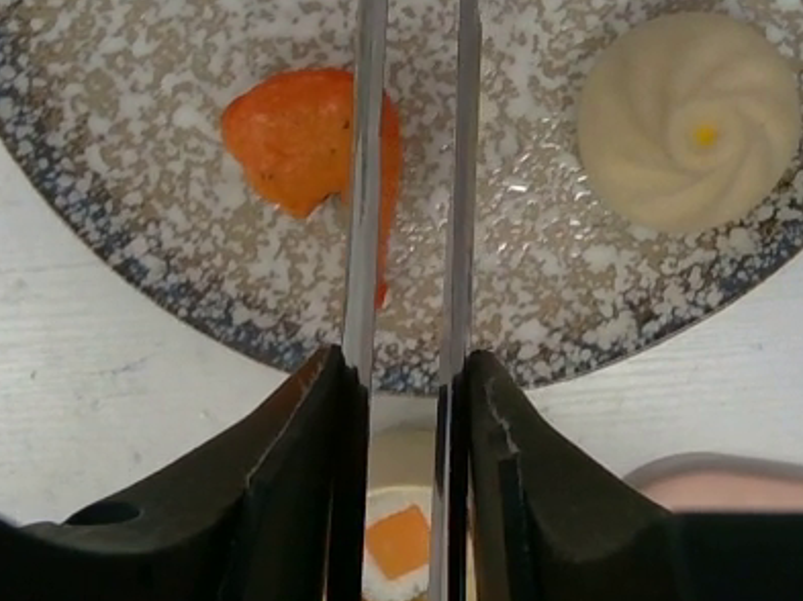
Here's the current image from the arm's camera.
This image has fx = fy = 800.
Can you see the cream bun? (yes/no) Yes.
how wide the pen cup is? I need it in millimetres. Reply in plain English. I don't see any pen cup in this image.
